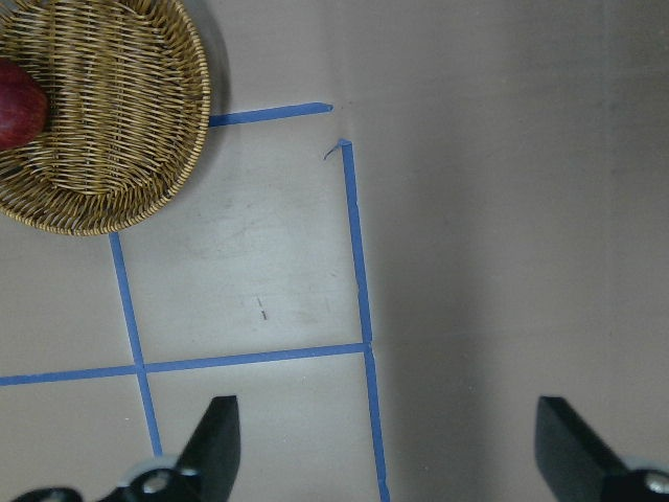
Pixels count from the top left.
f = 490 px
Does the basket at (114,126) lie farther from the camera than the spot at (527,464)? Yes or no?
no

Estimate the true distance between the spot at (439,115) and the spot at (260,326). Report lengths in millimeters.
264 mm

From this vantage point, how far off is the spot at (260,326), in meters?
0.486 m

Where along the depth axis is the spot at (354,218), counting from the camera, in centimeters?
46.1 cm

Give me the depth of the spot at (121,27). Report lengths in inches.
16.7 in

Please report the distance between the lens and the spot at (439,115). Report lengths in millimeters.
440 mm

